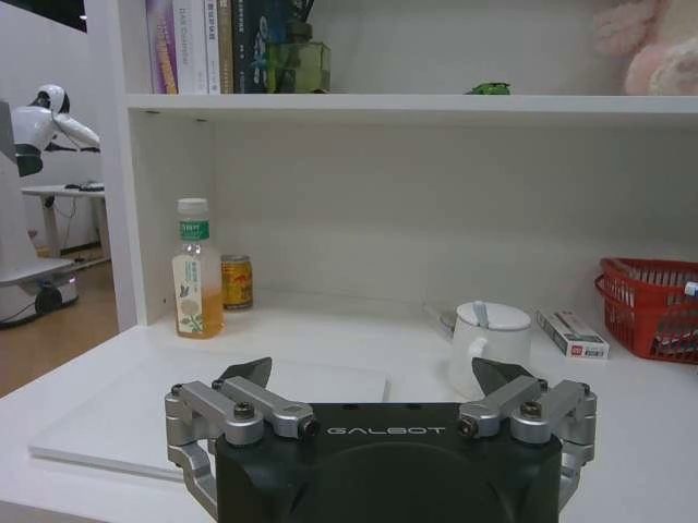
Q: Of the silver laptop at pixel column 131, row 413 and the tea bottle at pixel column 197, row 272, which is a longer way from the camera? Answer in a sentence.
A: Of the silver laptop at pixel column 131, row 413 and the tea bottle at pixel column 197, row 272, the camera is farther from the tea bottle.
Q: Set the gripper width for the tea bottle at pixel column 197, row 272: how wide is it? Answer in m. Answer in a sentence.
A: Edge to edge, the tea bottle at pixel column 197, row 272 spans 0.067 m.
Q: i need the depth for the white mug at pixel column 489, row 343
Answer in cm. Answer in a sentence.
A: The depth of the white mug at pixel column 489, row 343 is 46.6 cm.
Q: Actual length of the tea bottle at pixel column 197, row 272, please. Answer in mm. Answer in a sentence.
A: In real life, the tea bottle at pixel column 197, row 272 is about 204 mm long.
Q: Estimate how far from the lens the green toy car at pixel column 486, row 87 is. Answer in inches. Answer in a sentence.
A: The distance between the lens and the green toy car at pixel column 486, row 87 is 21.7 in.
